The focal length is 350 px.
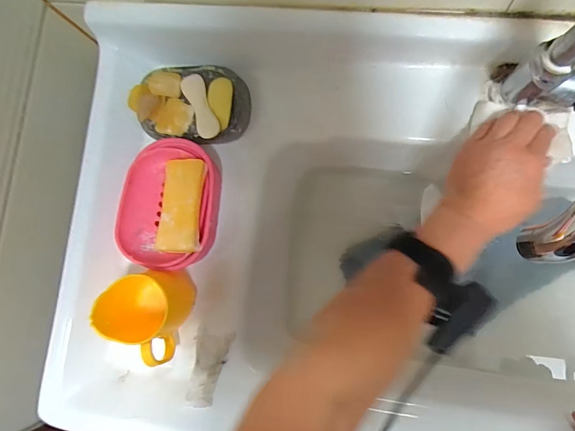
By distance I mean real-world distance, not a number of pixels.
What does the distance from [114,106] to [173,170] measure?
0.121 m

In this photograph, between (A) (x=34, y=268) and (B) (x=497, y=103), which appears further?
(A) (x=34, y=268)

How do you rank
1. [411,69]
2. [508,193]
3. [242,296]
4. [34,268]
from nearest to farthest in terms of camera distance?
[508,193] < [411,69] < [242,296] < [34,268]

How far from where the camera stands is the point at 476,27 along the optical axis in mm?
341

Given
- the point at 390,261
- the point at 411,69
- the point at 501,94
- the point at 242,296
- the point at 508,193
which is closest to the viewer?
the point at 390,261

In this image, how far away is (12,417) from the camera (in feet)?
1.576

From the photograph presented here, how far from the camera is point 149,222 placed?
17.64 inches

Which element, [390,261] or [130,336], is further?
[130,336]

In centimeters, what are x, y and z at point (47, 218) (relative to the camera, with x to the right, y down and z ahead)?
(-32.5, 0.4, 51.5)

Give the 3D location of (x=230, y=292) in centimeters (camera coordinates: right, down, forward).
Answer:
(-6.9, 9.6, 44.5)

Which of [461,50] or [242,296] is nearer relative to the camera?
[461,50]

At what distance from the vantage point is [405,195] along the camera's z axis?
1.616ft

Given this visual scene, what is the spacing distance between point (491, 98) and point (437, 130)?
6.4 centimetres

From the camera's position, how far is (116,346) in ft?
1.497

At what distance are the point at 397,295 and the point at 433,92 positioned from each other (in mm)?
257

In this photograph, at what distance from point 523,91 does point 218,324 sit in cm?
43.0

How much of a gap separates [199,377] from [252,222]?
0.194m

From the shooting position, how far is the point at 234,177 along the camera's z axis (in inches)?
18.29

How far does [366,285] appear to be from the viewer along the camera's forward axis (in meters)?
0.259

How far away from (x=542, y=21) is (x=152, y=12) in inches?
16.87

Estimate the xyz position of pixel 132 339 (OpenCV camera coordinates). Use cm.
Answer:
(-18.2, 14.9, 43.9)

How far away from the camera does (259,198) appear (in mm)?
462

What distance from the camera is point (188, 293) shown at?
45.2 cm
